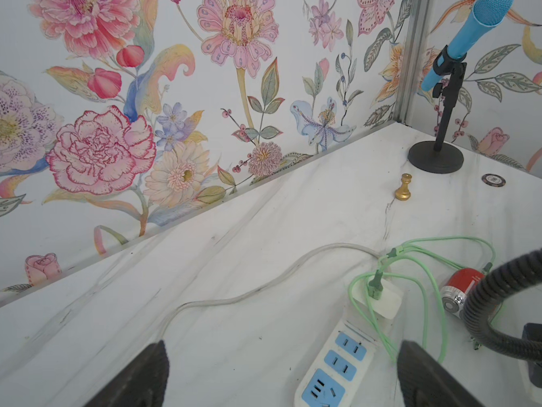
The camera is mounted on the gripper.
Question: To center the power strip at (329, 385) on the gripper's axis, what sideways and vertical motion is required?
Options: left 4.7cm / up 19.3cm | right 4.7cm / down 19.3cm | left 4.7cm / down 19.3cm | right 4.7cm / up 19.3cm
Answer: right 4.7cm / down 19.3cm

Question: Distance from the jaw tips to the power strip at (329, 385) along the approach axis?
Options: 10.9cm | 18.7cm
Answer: 10.9cm

